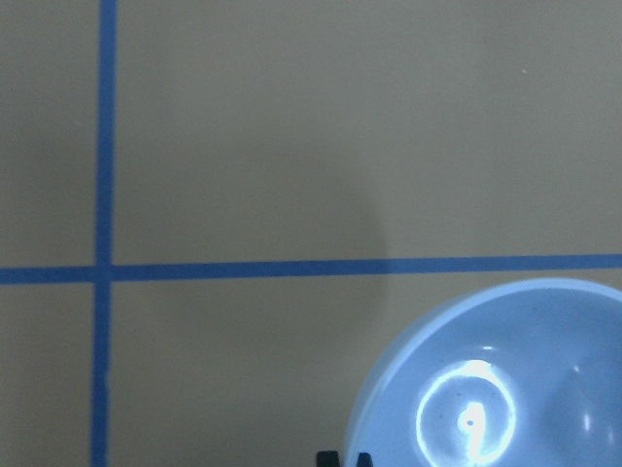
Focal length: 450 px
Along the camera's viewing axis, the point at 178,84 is 0.27 m out.
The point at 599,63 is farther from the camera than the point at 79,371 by 0.05 m.
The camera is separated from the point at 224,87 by 0.28 m.
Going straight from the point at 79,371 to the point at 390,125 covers 0.24 m.
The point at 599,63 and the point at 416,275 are 0.20 m apart.
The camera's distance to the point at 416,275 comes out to 0.29 m.
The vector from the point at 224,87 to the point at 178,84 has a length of 0.03 m.
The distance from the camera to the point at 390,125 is 0.29 m.
